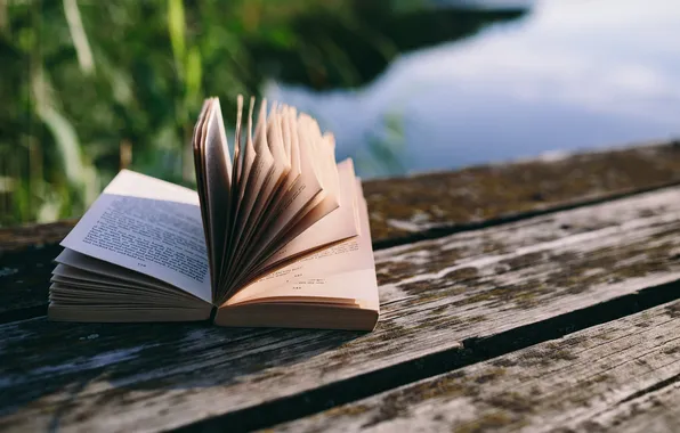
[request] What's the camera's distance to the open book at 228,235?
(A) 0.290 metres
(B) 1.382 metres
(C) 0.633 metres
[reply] C
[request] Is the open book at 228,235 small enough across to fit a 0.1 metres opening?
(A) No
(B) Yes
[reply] A
